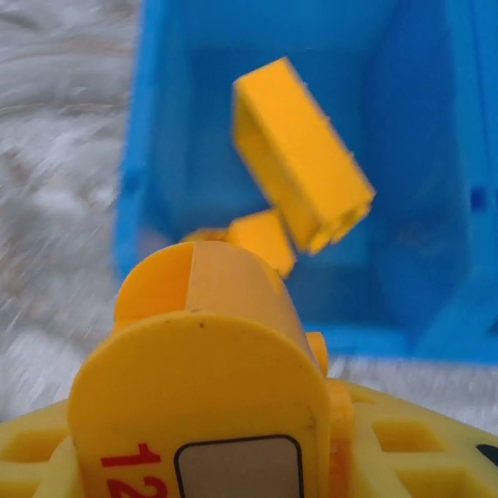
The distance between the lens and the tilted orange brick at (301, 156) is 22 cm.
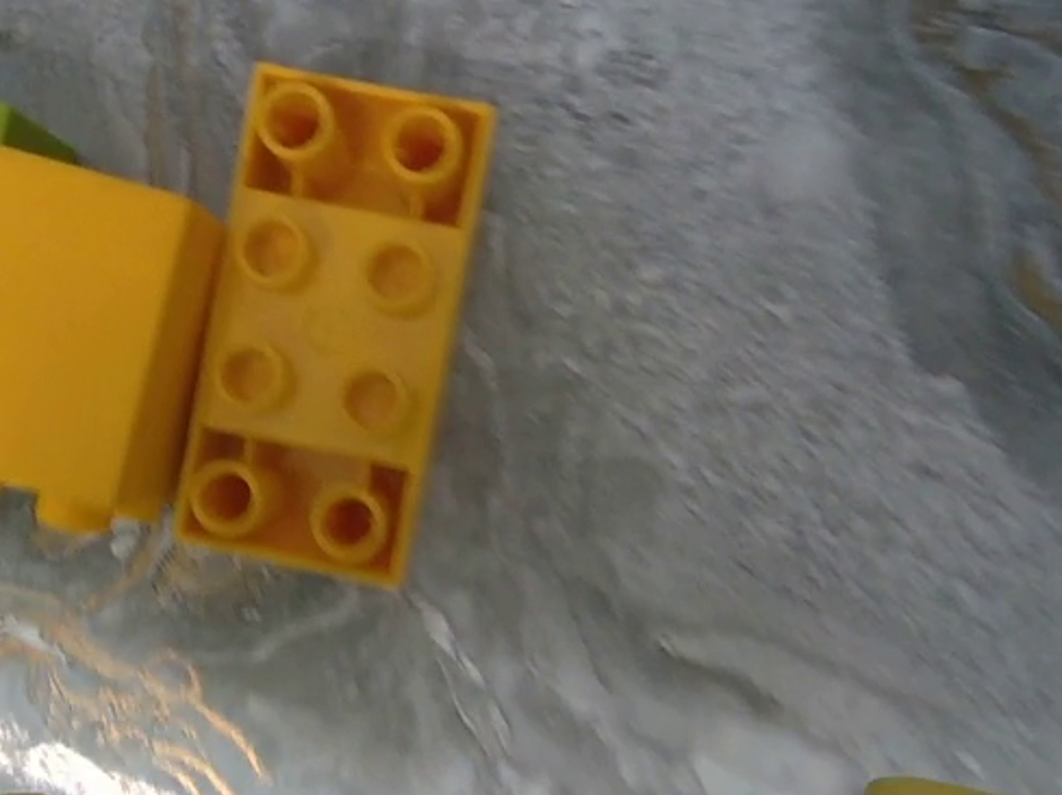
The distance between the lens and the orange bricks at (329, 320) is 11 cm.
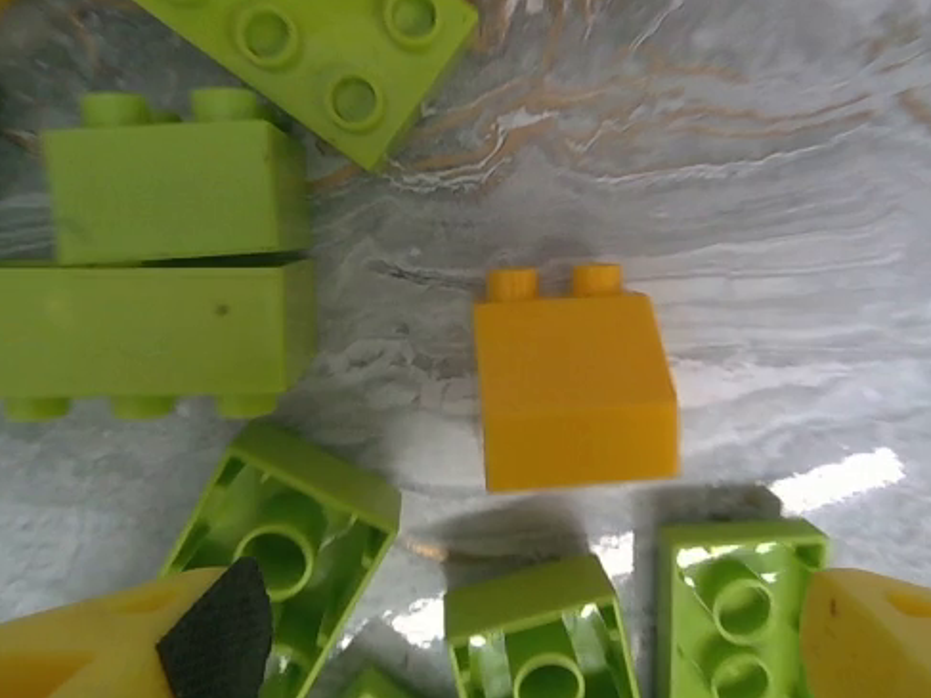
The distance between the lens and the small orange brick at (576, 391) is 12 cm.
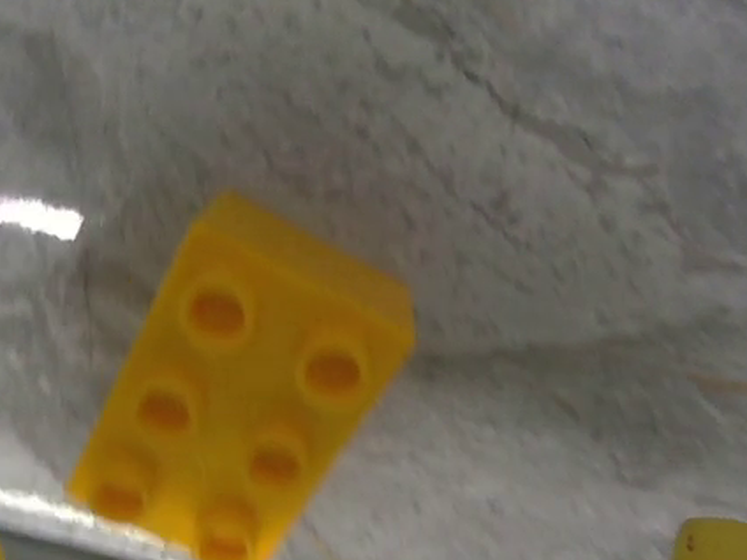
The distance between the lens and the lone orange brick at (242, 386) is 9 cm.
